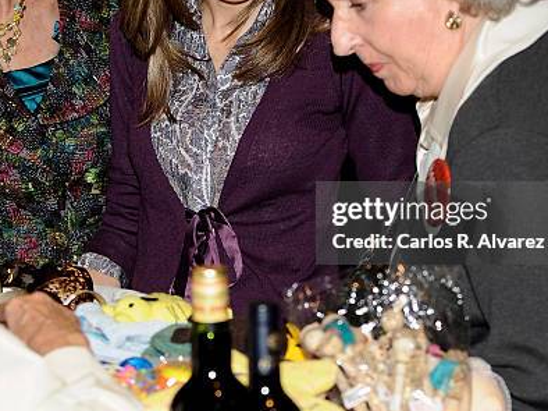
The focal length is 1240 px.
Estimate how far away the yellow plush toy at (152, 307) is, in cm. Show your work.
Opposite edges: (102, 307), (191, 307)
Physical span ≈ 13.9 cm
Span in the image = 191 − 102 = 89 px
Depth = focal length × physical span / span in the image = 1240 × 13.9 / 89 = 193.7 cm
